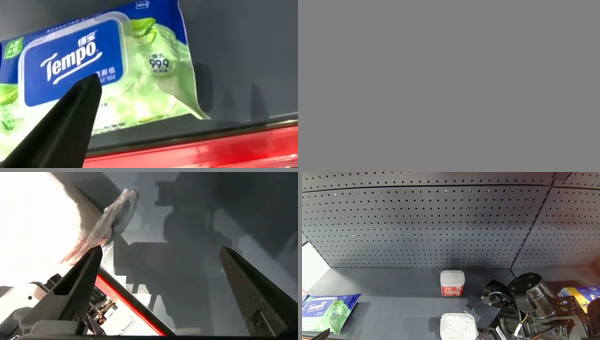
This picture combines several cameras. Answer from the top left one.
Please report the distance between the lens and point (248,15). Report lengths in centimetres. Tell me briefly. 26.8 centimetres.
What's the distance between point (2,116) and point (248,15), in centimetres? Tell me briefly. Around 23.7 centimetres.
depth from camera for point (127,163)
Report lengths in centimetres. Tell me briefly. Maybe 28.4 centimetres.
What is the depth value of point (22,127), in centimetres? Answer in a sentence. I'd estimate 26.7 centimetres.
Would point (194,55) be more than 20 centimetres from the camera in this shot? Yes
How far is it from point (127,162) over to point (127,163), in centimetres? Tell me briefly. roughly 0.4 centimetres
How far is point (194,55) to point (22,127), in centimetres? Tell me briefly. About 16.1 centimetres.
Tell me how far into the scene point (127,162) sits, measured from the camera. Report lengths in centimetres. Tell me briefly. Estimated at 28.1 centimetres.
